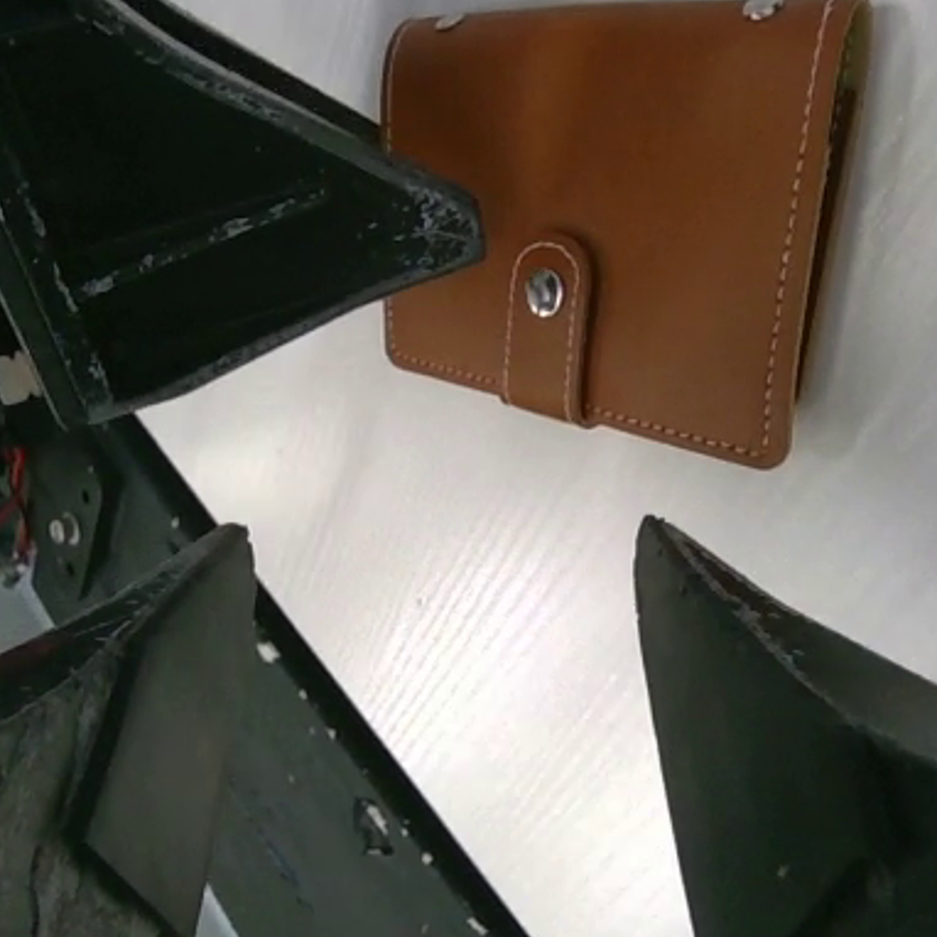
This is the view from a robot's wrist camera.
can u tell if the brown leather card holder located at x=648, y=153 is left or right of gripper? For the brown leather card holder, it's right.
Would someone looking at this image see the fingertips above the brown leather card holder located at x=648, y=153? No.
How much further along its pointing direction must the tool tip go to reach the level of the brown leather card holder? I'd say 70 mm.
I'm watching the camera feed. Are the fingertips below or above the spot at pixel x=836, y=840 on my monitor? The fingertips appear above the spot at pixel x=836, y=840 in the camera image.
